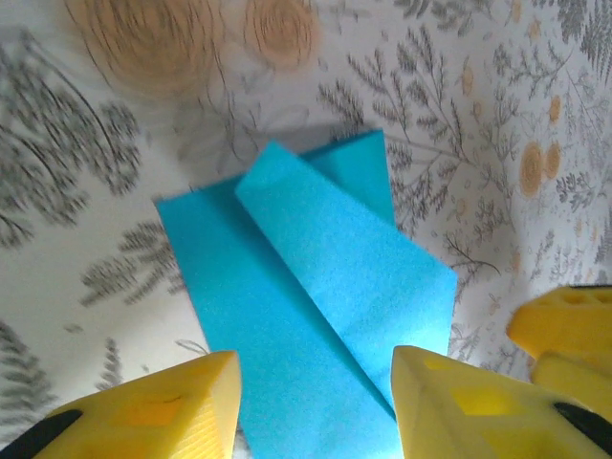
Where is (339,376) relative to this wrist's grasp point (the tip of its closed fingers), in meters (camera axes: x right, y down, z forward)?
(0.011, 0.025, 0.058)

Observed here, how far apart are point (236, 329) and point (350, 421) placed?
0.251 feet

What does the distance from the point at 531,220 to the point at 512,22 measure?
0.138 m

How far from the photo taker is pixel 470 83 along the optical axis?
0.200m

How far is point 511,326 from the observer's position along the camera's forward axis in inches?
6.39

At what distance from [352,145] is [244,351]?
0.083 metres

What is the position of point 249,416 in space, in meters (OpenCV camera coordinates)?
(-0.022, 0.067, 0.134)

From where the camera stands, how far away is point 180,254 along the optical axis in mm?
111

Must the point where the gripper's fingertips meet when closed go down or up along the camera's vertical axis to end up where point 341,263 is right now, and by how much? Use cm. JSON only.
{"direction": "up", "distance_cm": 2.3}

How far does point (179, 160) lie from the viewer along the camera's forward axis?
10.7 cm

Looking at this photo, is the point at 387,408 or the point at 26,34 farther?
the point at 387,408

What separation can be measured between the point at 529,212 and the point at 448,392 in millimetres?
250

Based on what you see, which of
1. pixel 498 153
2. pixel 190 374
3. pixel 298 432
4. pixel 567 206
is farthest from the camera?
pixel 567 206

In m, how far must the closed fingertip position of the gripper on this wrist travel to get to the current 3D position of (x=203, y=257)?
0.048

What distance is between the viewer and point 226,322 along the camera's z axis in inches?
4.81

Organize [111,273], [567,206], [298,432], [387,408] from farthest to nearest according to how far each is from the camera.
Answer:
1. [567,206]
2. [387,408]
3. [298,432]
4. [111,273]

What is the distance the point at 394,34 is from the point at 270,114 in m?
0.074

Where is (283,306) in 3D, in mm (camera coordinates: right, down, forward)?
(-9, 27, 130)

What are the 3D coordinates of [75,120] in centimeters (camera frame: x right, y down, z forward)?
(-5.7, -2.7, 9.0)

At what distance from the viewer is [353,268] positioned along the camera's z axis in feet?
0.415

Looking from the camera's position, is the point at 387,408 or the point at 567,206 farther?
the point at 567,206

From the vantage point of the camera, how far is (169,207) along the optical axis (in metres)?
0.107

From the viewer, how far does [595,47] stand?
31.5cm

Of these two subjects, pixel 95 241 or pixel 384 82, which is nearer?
pixel 95 241

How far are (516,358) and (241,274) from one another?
27.1 centimetres

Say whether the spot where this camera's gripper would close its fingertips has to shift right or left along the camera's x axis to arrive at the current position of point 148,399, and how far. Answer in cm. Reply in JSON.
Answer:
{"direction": "left", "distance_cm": 3.3}

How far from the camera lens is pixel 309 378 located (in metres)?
0.144
